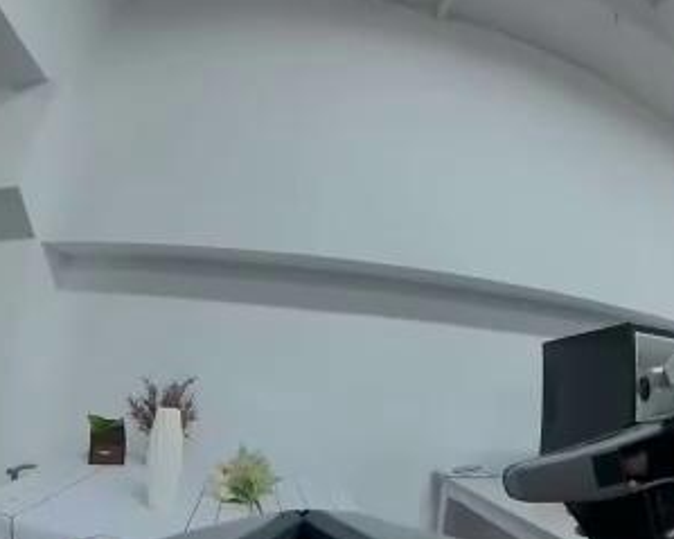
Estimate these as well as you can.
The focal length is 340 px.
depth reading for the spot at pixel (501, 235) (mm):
1311
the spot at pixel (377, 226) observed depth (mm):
1222
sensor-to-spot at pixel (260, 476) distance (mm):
654
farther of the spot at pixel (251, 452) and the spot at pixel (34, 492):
spot at pixel (251, 452)
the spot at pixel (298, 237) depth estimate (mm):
1158
